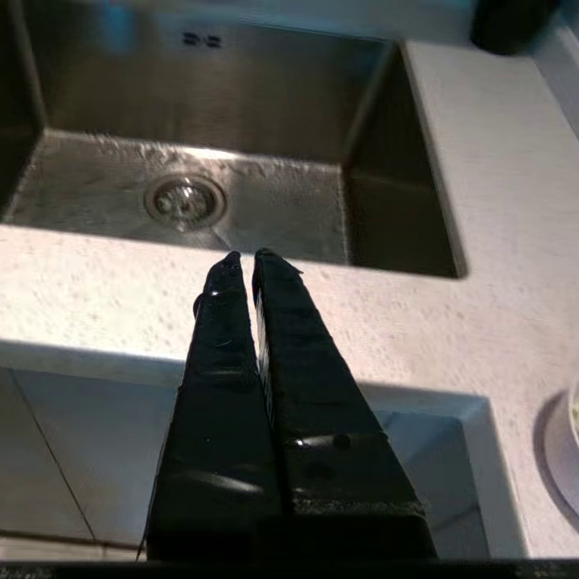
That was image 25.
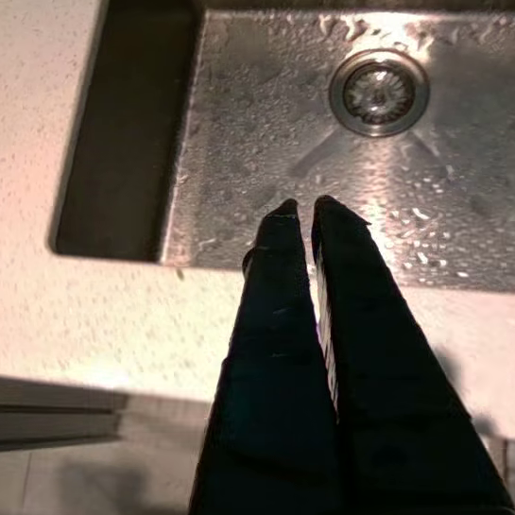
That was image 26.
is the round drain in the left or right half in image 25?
Left
